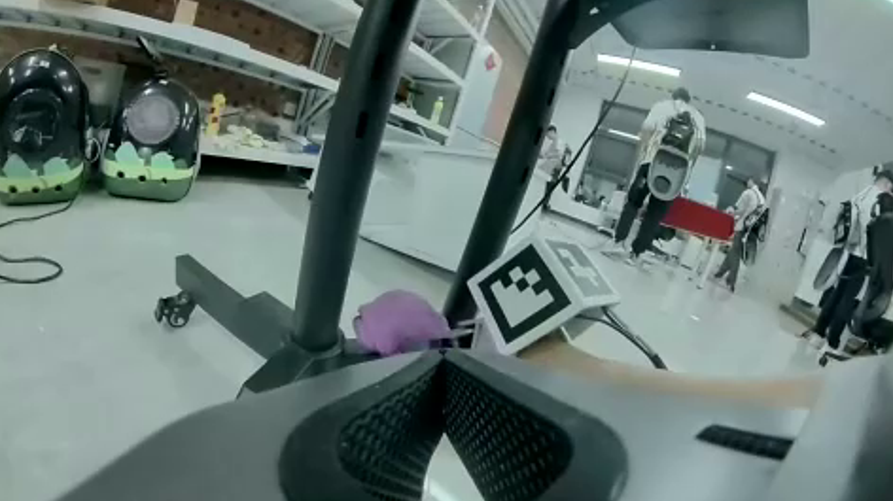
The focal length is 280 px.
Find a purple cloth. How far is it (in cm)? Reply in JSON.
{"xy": [396, 324], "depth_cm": 28.2}
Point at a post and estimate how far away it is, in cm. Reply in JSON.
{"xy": [386, 21], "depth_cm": 20.8}
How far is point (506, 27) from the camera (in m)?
3.59
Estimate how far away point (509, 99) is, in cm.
436.0
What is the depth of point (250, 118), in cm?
135.7
